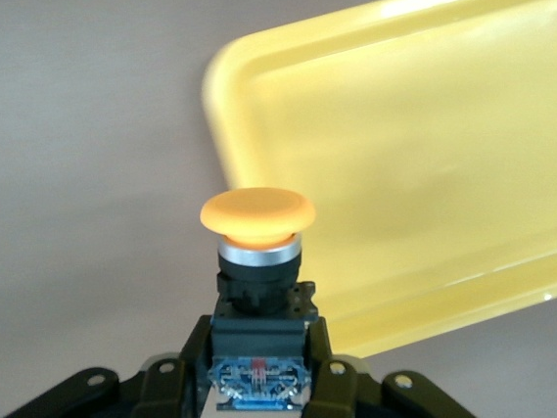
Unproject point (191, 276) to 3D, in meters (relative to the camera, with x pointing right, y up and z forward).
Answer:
(-0.071, -0.055, 0.312)

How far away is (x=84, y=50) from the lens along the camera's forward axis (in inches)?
10.05

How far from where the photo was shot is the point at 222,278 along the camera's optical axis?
136 millimetres

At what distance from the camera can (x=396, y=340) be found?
319 millimetres

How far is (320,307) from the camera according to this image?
333 millimetres

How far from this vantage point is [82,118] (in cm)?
26.8

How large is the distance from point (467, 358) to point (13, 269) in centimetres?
40.8

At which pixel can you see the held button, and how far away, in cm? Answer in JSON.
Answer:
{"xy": [257, 210], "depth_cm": 13.1}

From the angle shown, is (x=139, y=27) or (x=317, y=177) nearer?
(x=139, y=27)

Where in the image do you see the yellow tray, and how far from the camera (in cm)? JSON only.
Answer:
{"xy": [443, 160], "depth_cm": 30.4}

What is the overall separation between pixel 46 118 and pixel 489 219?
14.16 inches

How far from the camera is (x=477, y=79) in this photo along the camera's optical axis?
0.944ft

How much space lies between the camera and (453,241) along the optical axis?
1.075 ft

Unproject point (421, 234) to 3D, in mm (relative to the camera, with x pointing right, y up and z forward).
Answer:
(123, -22, 322)

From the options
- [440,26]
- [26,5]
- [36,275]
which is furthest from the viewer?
[36,275]

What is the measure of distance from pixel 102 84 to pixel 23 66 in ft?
0.166

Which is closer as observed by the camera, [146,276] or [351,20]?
[351,20]

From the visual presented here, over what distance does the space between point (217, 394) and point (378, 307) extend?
225mm

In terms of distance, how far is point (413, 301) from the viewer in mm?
337
